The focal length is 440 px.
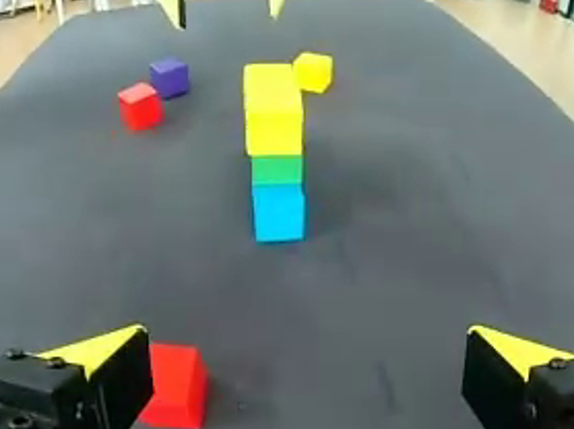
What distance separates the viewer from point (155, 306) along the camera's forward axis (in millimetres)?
239

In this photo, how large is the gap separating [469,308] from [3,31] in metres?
4.301

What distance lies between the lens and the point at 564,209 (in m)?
0.293

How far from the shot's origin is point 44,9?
3390mm

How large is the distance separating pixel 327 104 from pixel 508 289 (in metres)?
0.247

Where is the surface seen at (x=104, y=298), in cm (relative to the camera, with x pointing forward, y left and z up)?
(24.1, 10.9, -5.1)

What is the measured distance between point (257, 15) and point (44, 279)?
0.522 m

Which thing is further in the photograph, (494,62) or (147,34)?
(147,34)

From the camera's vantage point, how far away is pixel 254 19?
0.610 metres

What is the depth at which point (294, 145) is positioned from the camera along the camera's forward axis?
0.781ft

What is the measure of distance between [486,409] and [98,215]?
0.279 m

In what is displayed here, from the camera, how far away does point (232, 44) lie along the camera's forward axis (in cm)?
53.1

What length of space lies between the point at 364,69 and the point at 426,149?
16.4 centimetres

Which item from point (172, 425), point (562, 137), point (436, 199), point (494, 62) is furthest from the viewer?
point (494, 62)

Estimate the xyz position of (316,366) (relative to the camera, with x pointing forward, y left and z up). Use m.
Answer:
(0.212, -0.014, -0.077)

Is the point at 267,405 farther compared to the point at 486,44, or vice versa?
the point at 486,44

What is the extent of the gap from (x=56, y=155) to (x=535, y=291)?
390 mm

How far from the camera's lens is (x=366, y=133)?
372mm

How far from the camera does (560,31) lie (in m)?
3.153

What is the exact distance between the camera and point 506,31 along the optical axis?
9.789 ft

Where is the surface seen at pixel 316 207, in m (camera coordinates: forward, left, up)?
(0.300, -0.020, 0.005)

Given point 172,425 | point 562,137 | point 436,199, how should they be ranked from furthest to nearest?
point 562,137, point 436,199, point 172,425

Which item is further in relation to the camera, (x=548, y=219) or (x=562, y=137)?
(x=562, y=137)
